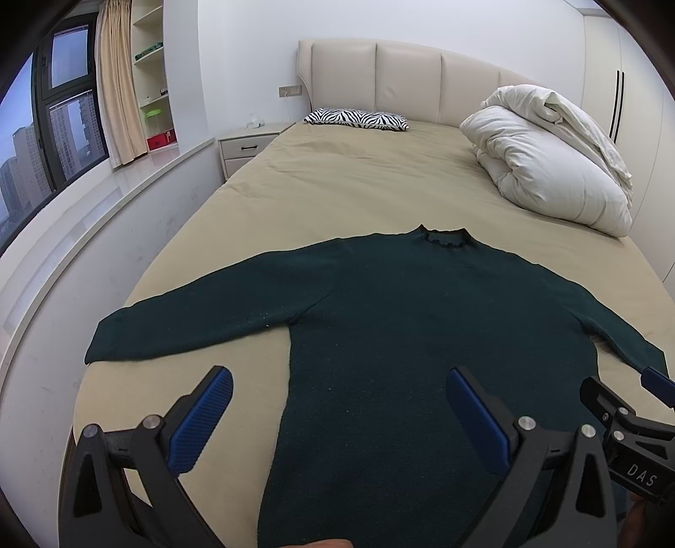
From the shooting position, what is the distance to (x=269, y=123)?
5.379 feet

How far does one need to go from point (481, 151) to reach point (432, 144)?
0.27m

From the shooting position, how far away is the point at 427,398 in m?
0.23

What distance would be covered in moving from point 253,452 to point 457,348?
0.24m

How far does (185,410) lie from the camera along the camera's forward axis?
7.3 centimetres

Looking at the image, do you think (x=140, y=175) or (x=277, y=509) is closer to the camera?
(x=277, y=509)

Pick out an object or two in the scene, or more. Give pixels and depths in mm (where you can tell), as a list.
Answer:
- white window ledge [105,211]
- zebra-print pillow [358,119]: 1199 mm
- nightstand [249,146]: 1458 mm
- folded white duvet [548,160]
- beige bed [345,186]: 573 mm
- dark green long-sleeved sweater [400,312]: 303 mm

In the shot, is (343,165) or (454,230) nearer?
(454,230)

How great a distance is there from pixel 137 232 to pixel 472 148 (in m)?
1.71

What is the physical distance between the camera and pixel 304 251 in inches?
15.23

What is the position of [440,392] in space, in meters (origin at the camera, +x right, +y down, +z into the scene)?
(0.105, 0.103, 0.235)

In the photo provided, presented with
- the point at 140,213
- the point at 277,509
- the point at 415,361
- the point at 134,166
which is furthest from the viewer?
the point at 134,166

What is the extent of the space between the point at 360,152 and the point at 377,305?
692 millimetres

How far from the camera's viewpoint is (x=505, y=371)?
24.5 centimetres

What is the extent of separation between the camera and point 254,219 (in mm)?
464

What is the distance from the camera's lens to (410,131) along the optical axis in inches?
47.44

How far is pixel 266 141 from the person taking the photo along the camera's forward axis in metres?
1.43

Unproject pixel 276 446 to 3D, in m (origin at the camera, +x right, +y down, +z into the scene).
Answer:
(-0.057, 0.141, 0.199)
